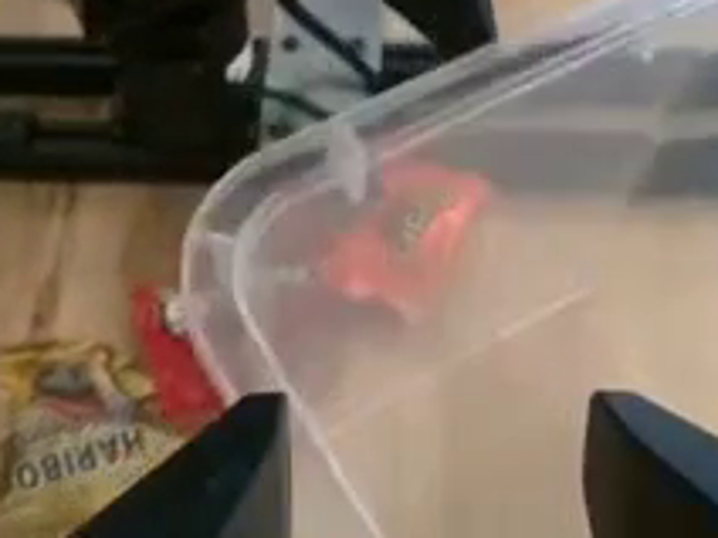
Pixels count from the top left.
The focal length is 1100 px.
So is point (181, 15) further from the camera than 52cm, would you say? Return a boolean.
False

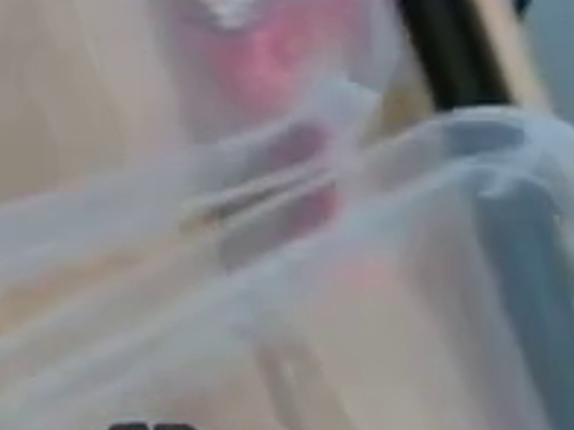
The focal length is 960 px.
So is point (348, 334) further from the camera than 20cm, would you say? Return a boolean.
True

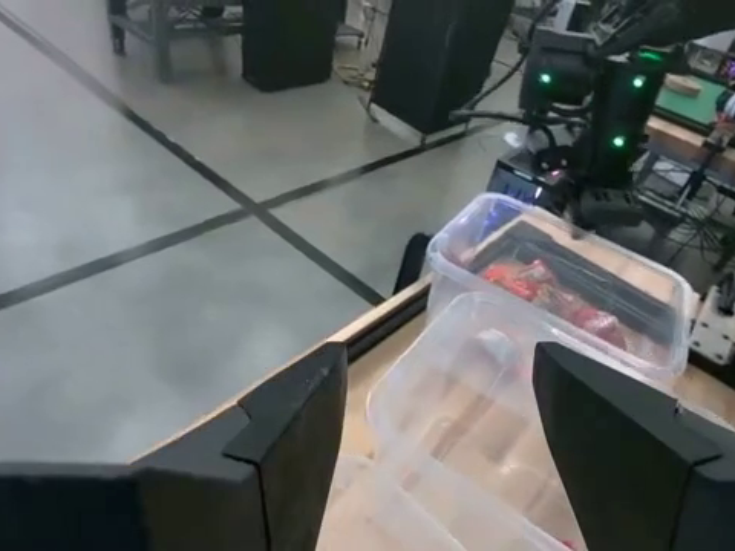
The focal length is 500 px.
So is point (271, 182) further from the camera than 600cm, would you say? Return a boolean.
False

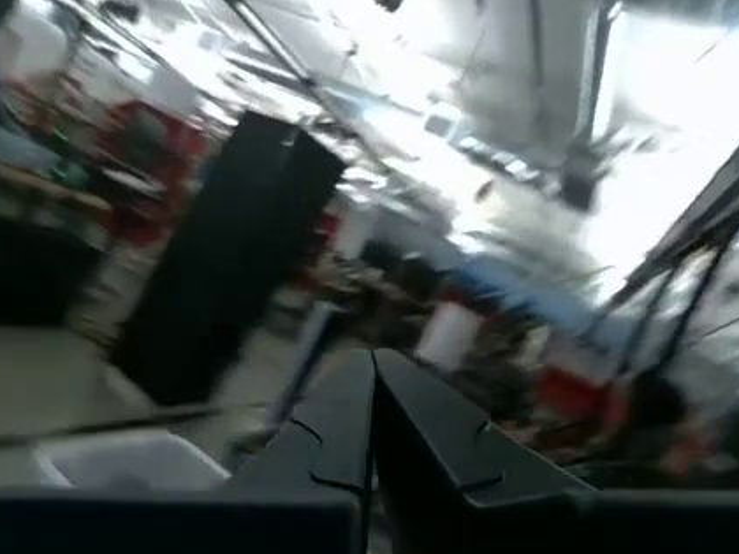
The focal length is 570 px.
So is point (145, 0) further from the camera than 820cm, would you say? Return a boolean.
False

